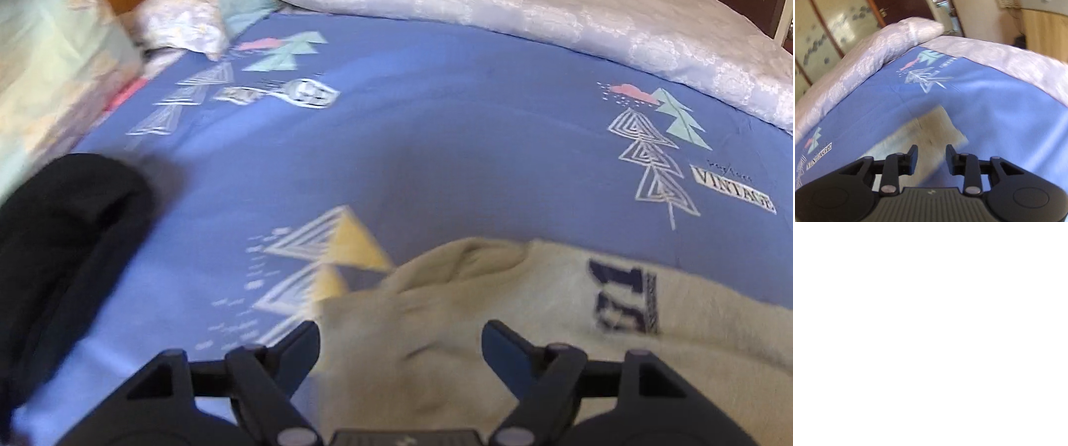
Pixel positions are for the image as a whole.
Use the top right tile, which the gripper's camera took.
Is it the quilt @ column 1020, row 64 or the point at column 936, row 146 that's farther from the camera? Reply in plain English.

The quilt @ column 1020, row 64 sits farther back.

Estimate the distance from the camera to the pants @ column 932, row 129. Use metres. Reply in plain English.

Looks like 0.213 m.

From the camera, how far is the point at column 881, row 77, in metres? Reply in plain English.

It's roughly 0.506 m from the lens.

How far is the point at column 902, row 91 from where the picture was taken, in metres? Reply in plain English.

Roughly 0.348 m from the viewpoint.

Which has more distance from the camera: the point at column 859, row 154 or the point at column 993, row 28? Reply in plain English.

The point at column 993, row 28 is deeper.

